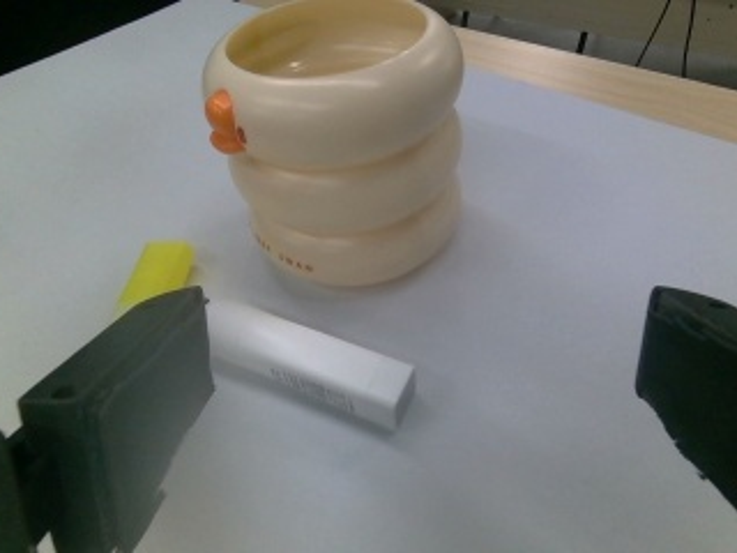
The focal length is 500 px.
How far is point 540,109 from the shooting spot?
12.40 inches

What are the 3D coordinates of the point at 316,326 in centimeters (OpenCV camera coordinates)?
(-2.2, 2.2, 22.0)

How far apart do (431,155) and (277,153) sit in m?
0.059

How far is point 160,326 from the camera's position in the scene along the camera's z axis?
0.261ft

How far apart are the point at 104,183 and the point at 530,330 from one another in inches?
10.52

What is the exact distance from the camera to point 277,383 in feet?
0.665

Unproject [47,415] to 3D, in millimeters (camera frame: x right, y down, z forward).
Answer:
(-39, 17, 61)

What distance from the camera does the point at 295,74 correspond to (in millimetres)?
230

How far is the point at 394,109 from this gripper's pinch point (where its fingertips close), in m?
0.086

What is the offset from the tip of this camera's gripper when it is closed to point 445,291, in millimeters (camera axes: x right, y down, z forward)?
(23, 0, 112)

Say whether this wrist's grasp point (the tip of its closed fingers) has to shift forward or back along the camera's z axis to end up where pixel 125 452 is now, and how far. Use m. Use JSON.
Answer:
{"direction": "back", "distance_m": 0.045}

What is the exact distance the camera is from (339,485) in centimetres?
17.2

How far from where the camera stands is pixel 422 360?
202 millimetres

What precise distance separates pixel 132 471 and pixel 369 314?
155mm

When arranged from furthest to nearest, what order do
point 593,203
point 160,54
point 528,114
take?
point 160,54
point 528,114
point 593,203

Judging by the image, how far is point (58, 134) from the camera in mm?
362

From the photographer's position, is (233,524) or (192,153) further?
(192,153)

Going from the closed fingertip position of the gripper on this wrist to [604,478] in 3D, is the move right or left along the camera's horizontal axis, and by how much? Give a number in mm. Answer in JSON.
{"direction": "right", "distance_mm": 67}

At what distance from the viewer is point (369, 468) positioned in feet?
0.573

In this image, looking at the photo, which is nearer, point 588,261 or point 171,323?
point 171,323

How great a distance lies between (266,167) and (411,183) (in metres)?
0.056

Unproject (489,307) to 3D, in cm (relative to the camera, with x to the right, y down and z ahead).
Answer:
(5.2, 1.3, 21.5)

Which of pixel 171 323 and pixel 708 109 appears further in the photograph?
pixel 708 109

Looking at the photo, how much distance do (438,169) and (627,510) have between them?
135mm

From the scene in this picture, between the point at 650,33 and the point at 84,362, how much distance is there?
4.930ft

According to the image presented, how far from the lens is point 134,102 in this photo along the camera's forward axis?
1.258 ft

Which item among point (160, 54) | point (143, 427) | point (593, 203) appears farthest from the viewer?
point (160, 54)
